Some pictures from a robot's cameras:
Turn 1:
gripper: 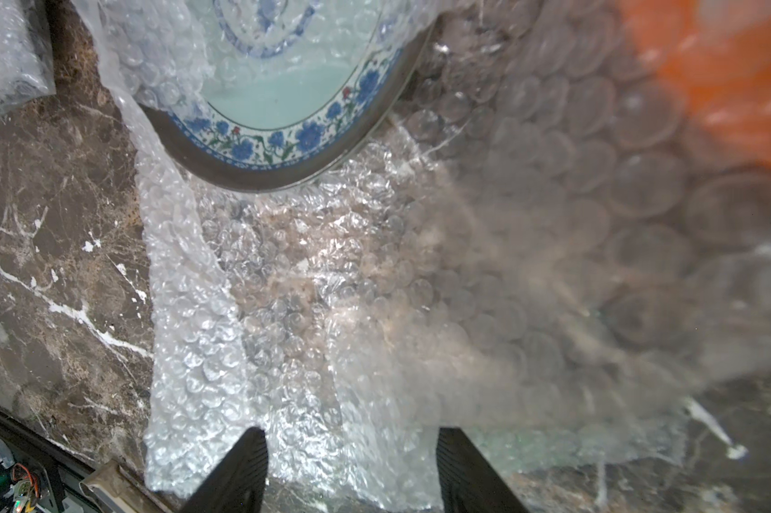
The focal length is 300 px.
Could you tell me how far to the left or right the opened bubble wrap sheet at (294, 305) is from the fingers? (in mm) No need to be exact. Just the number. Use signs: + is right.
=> -30
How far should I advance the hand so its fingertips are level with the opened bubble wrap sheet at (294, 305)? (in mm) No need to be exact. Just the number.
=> 68
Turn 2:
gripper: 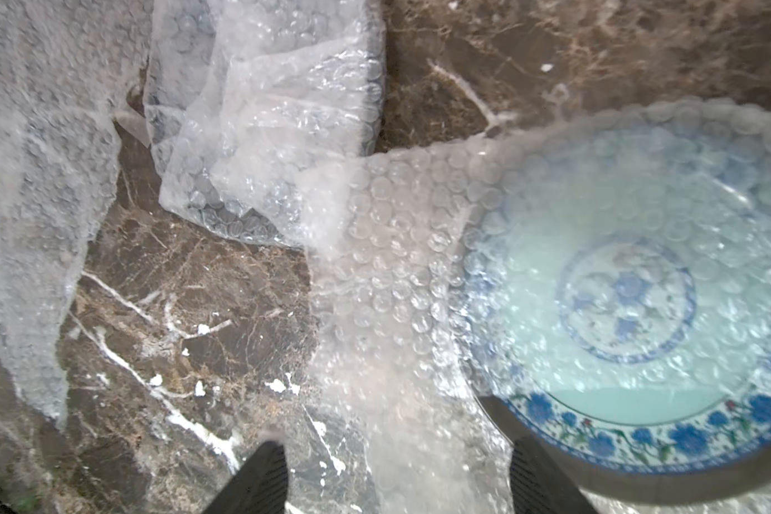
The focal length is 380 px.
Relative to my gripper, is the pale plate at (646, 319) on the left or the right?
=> right
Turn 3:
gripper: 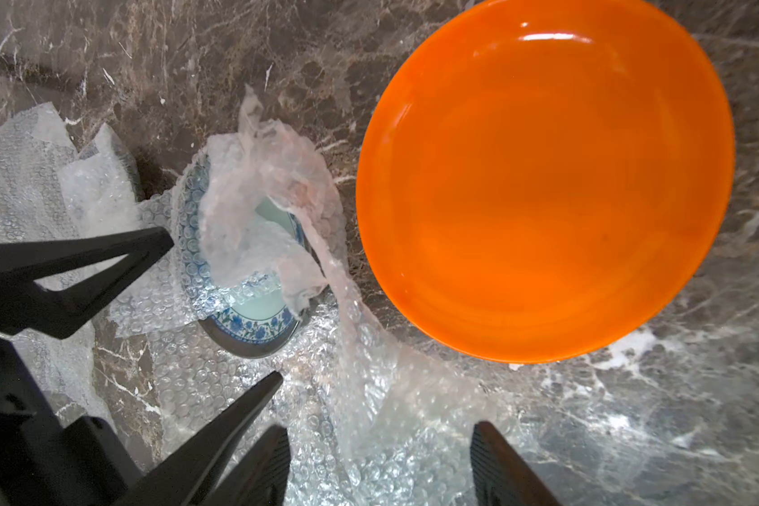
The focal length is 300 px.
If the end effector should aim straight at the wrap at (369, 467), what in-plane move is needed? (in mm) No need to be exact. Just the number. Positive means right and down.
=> -8, 129
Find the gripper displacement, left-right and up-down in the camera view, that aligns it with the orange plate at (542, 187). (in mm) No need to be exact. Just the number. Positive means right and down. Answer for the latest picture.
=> 75, -56
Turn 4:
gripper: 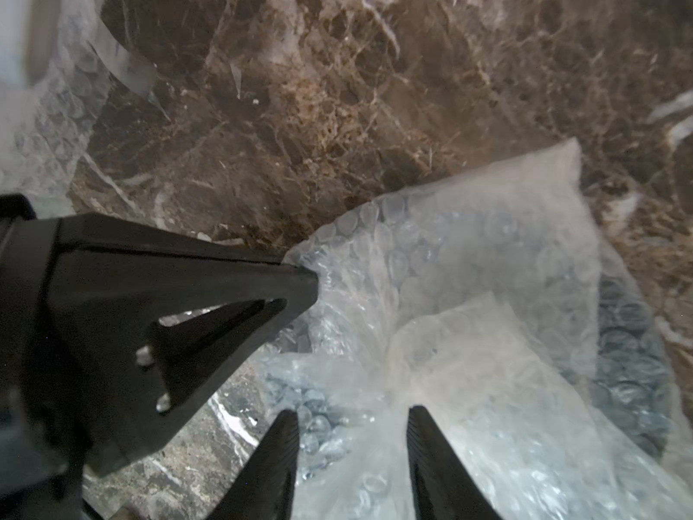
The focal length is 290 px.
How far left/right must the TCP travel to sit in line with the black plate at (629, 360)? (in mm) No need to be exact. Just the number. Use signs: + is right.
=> 103
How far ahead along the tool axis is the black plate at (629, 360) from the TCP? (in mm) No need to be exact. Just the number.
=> 20
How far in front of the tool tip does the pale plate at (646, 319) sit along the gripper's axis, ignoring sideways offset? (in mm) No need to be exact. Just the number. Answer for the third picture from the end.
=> 72
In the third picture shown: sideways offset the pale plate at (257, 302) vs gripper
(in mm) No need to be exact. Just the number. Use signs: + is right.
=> -100
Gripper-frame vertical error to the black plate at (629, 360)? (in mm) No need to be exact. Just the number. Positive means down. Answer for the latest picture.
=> -7
